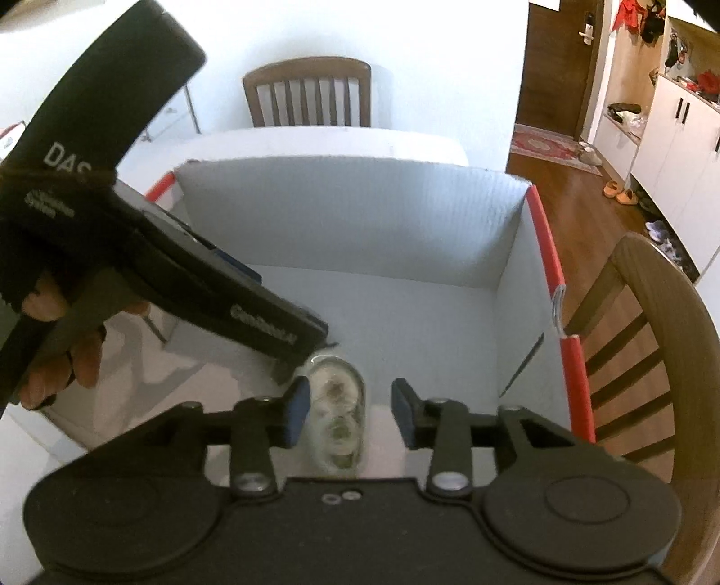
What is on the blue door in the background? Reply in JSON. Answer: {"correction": "The door is brown, not blue", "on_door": "a handle with a lock"}
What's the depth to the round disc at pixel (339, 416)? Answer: roughly 7.7 in
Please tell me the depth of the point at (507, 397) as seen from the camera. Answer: roughly 7.6 in
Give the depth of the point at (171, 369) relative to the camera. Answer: roughly 9.4 in
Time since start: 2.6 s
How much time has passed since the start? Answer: 2.6 s
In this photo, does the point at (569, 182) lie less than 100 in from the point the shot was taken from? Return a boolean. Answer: true
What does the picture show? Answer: A black gripper and a second hand-held black device reach into an open box with red edges, where a small clear oval item stands, in a room with wooden chairs and a white table.
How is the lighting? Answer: Bright indoor light
